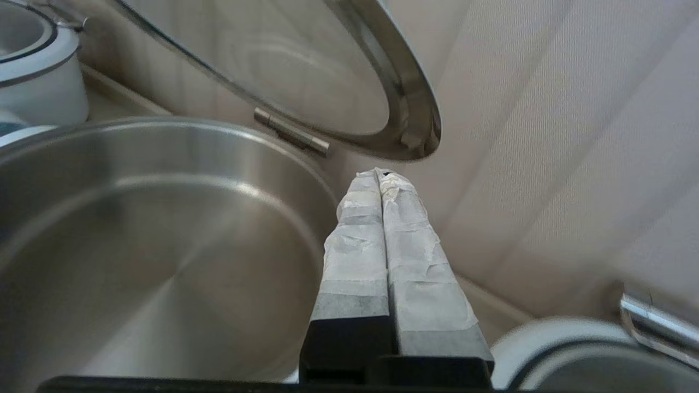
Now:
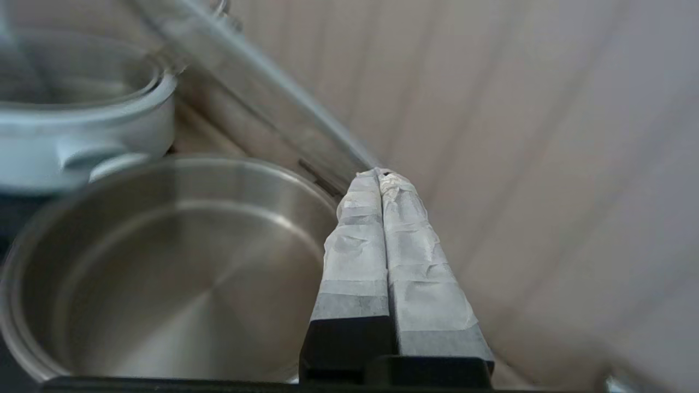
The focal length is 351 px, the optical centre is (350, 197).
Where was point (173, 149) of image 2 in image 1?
[93, 119]
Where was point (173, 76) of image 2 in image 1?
[72, 30]
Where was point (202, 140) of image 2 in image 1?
[124, 108]
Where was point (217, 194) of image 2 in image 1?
[162, 165]
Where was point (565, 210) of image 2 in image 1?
[566, 131]
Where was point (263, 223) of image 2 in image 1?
[226, 194]
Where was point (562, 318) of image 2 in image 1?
[561, 245]
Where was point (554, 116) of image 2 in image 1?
[554, 26]
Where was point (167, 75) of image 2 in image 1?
[63, 29]
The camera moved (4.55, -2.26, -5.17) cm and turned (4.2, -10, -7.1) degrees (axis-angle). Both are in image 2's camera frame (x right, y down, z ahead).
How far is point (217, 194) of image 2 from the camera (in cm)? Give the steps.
In image 1: (162, 165)
Lens distortion: small
Without the rotation = (162, 165) rotated by (-4.2, 10, 7.1) degrees = (239, 175)
Shift in x = 239 − 217 = 22 px
Pixels from centre = 239 − 350 = -111 px
Depth = (focal length × move right − pixels from centre × move ahead) / shift = (351 × 4.55 − (-111) × (-5.17)) / 22 = (1597.05 − 573.87) / 22 = 1023.18 / 22 = 46.5 cm
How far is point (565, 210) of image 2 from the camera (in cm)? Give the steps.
In image 1: (566, 131)
Lens distortion: small
Without the rotation = (566, 131) rotated by (-4.2, 10, 7.1) degrees = (665, 185)
Shift in x = 665 − 565 = 100 px
Pixels from centre = 665 − 350 = 315 px
Depth = (focal length × move right − pixels from centre × move ahead) / shift = (351 × 4.55 − 315 × (-5.17)) / 100 = (1597.05 − (-1628.55)) / 100 = 3225.6 / 100 = 32.3 cm
